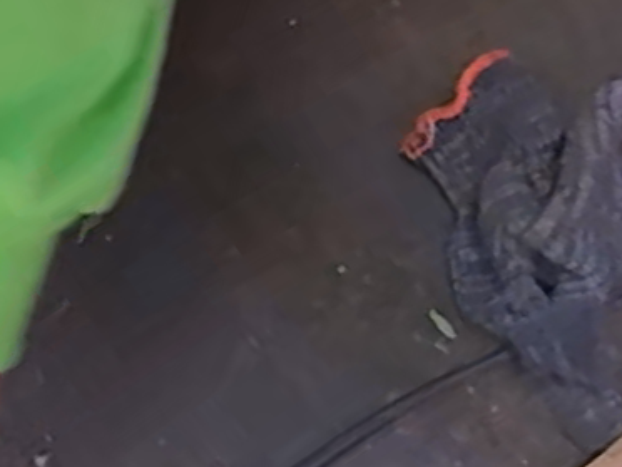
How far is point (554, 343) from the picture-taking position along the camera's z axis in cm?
37.2

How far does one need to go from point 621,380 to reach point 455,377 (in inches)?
2.35

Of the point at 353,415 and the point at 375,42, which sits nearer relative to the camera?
the point at 353,415

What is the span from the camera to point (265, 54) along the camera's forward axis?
0.462 metres

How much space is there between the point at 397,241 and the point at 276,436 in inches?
3.69

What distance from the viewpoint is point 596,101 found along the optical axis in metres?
0.397

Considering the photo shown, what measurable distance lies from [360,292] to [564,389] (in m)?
0.085

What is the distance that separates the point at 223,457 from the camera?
371mm

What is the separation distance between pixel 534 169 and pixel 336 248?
0.273ft

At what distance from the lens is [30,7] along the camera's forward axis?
0.213 m

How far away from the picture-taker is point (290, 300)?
401 millimetres

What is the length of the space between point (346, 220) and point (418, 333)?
0.056 metres

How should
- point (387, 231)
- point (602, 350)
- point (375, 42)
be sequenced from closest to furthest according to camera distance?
point (602, 350)
point (387, 231)
point (375, 42)

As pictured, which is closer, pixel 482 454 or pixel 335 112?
pixel 482 454

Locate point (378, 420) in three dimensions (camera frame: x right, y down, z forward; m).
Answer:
(0.025, 0.070, 0.378)

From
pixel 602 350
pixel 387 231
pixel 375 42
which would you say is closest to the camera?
pixel 602 350

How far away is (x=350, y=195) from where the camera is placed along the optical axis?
0.424 metres

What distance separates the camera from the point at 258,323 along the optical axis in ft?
1.298

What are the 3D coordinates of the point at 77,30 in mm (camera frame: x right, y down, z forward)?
(-50, -44, 217)

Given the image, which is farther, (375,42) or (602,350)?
(375,42)

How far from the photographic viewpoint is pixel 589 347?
37.0 cm

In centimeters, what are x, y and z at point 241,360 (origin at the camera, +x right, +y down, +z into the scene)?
(-2.7, 4.9, 38.9)

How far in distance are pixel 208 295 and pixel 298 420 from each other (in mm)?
63
